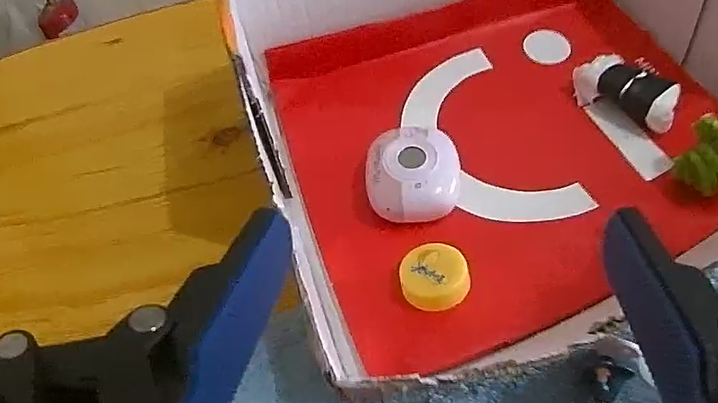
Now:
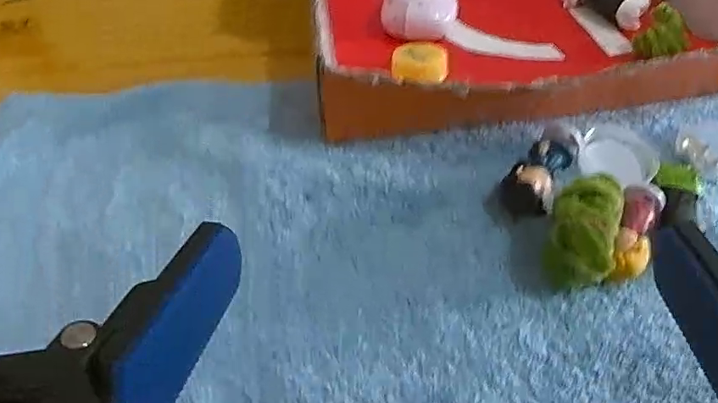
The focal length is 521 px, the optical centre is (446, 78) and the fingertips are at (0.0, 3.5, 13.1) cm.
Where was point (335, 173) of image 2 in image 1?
out of view
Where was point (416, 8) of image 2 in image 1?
[413, 190]
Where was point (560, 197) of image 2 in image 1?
out of view
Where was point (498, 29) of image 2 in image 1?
[512, 176]
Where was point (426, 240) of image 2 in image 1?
out of view
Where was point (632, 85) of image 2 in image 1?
[686, 254]
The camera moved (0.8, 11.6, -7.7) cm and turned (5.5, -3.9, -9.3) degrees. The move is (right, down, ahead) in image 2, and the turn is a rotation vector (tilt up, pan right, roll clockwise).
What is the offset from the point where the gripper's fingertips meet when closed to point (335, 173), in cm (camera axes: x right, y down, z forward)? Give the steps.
Match in image 1: out of view, so can't triangulate
Estimated depth ≈ 23.9 cm
Right of the camera = (x - centre x) × depth / focal length = (335 - 446) × 23.9 / 521 = -5.1 cm
Down from the camera = (y - centre y) × depth / focal length = (173 - 78) × 23.9 / 521 = 4.4 cm
From the fingertips = (right, down, depth) - fingertips = (-5.1, 4.4, 23.9) - (0.0, 3.5, 13.1) = (-5.1, 0.9, 10.8) cm
Would the fingertips close on that exact spot? no
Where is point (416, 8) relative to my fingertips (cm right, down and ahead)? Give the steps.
Match in image 1: (413, 190)
Lens distortion: small
Corrected for the turn = (413, 190) rotated by (-5.5, 3.9, 9.3) degrees = (426, 239)
Disparity in y = 239 - 8 = 231 px
Pixels from centre = 239 - 78 = 161 px
Depth = (focal length × move down - pixels from centre × move ahead) / disparity = (521 × 11.6 - 161 × (-7.7)) / 231 = (6043.6 - (-1239.7)) / 231 = 7283.3 / 231 = 31.5 cm
Right of the camera = (x - centre x) × depth / focal length = (416 - 446) × 31.5 / 521 = -1.8 cm
Down from the camera = (y - centre y) × depth / focal length = (8 - 78) × 31.5 / 521 = -4.2 cm
From the fingertips = (right, down, depth) - fingertips = (-1.8, -4.2, 31.5) - (0.0, 3.5, 13.1) = (-1.8, -7.7, 18.4) cm
Would the fingertips close on that exact spot? no
